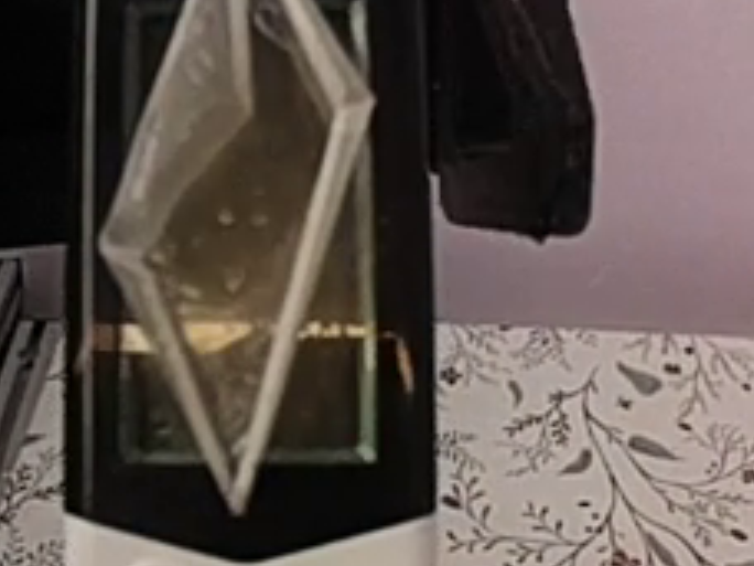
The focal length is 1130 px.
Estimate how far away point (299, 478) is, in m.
0.080
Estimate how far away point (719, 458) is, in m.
0.579
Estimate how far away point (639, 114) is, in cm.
65.3
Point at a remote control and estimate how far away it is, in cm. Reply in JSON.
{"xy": [249, 263], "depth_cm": 8.2}
